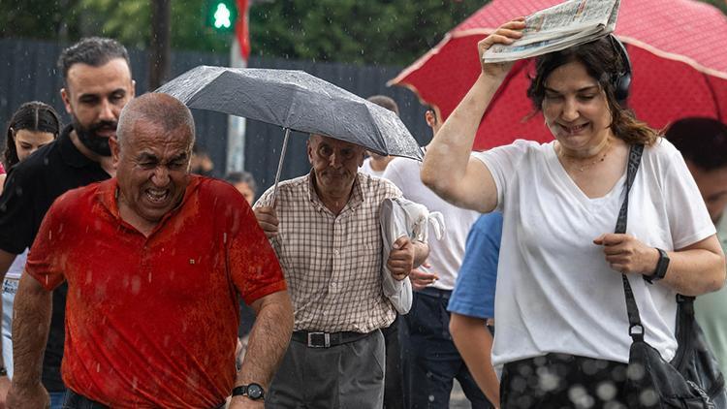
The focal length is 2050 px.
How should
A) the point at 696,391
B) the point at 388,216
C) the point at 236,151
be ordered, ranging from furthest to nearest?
the point at 236,151 → the point at 388,216 → the point at 696,391

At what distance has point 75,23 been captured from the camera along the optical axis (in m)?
46.3

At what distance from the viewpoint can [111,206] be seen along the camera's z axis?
7375 millimetres

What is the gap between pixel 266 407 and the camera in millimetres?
9737

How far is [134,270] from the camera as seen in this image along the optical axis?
23.5ft

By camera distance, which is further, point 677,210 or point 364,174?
point 364,174

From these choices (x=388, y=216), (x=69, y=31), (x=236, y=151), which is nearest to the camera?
(x=388, y=216)

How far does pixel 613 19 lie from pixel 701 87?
65.3 inches

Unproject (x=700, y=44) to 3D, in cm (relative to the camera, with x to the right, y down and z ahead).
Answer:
(123, -59, 748)

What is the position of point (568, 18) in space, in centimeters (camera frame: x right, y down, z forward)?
(65, -59, 651)

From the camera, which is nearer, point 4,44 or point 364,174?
point 364,174

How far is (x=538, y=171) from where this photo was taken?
679 cm

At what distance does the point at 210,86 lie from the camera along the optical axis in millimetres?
8430

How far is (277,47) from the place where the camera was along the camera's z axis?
4573 cm

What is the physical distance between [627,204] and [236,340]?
65.4 inches

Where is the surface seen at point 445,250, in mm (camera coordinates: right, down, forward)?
(507, 285, 12662)

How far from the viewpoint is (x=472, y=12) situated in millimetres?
46312

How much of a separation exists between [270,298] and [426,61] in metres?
1.74

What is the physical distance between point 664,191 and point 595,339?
546mm

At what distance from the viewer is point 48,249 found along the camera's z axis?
7439 mm

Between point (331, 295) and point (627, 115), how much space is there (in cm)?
315

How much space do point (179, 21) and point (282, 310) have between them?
37.8 metres
